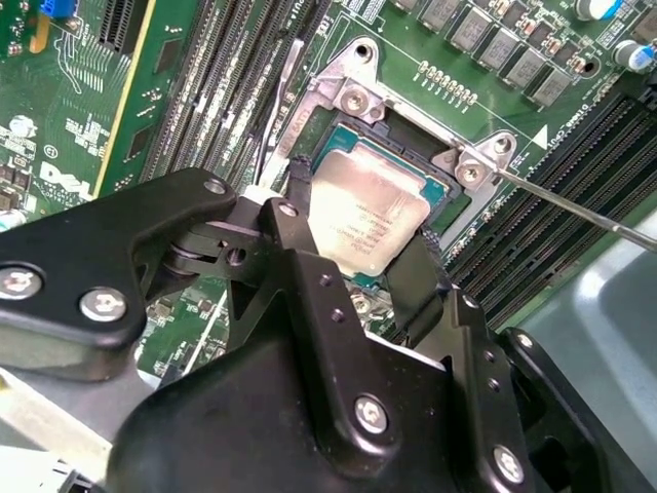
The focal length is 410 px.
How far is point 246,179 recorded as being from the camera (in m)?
0.149

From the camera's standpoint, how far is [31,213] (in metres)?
0.166

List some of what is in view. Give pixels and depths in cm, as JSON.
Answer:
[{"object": "cpu", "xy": [364, 218], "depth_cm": 14.4}]

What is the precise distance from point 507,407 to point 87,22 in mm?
157

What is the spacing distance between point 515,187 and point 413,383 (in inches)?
3.75

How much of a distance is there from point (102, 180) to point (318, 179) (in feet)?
0.217

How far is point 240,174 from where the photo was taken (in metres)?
0.148

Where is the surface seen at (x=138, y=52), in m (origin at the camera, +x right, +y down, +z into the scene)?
(-0.046, -0.047, 0.099)

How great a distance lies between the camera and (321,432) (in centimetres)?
6.0

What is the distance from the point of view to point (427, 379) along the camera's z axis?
0.279 feet

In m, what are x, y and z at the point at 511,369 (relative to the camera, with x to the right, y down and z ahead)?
(0.048, 0.033, 0.106)

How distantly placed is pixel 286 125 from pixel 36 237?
3.49 inches

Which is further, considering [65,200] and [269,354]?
[65,200]

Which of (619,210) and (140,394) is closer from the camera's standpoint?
(140,394)

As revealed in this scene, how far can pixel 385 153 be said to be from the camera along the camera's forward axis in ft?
0.448

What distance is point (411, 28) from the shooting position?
12.0cm

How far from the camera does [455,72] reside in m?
0.126

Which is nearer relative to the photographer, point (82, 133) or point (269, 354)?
point (269, 354)
